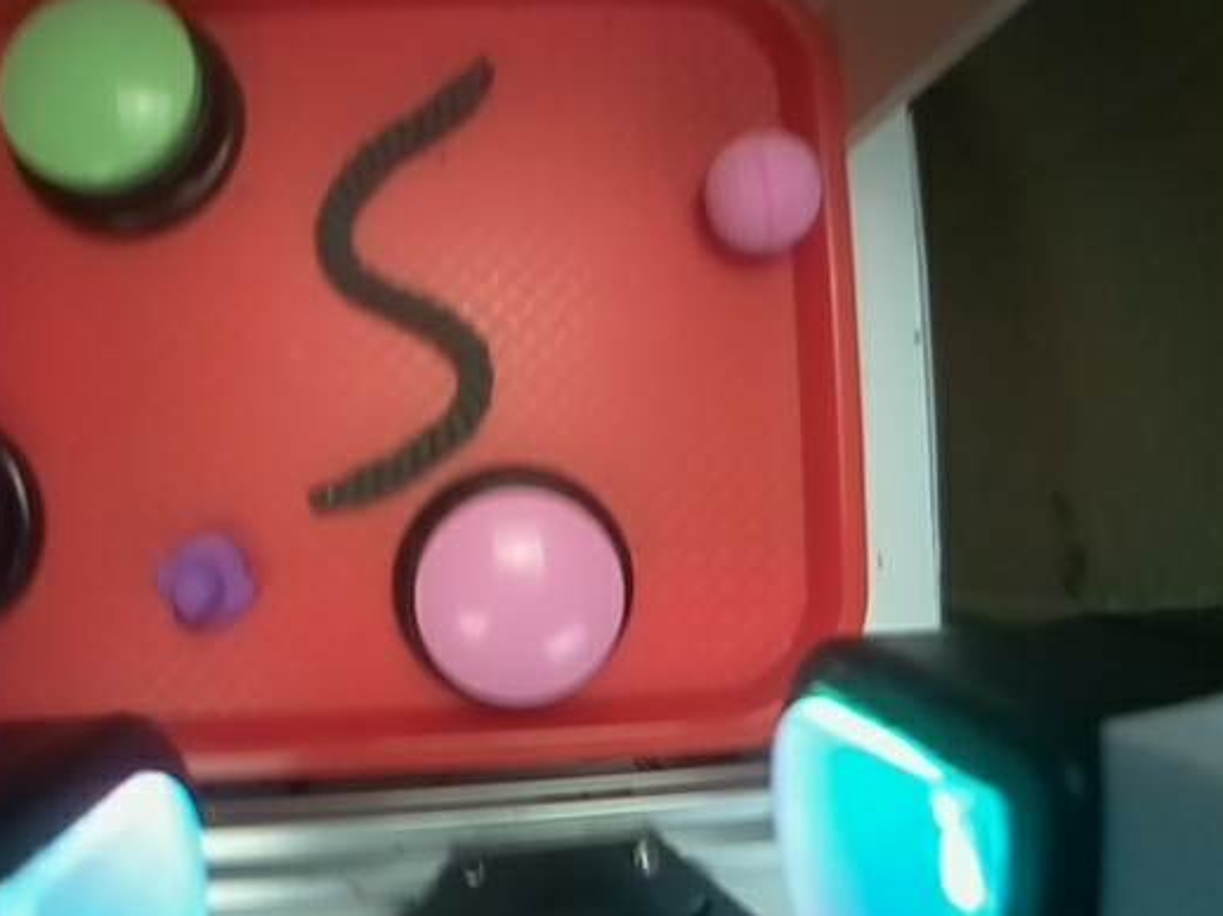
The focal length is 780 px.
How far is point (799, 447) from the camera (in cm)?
29.5
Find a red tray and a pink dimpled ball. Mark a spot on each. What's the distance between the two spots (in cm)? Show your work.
Red tray: at (182, 376), depth ≈ 28.1 cm
Pink dimpled ball: at (763, 187), depth ≈ 26.3 cm
Gap across the image ≈ 21.5 cm
Depth gap = 28.1 − 26.3 = 1.8 cm
Distance = √(gap across the image² + depth gap²) = √(21.5² + 1.8²) = 21.6 cm
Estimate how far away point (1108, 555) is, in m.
0.28
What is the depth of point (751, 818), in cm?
28.0
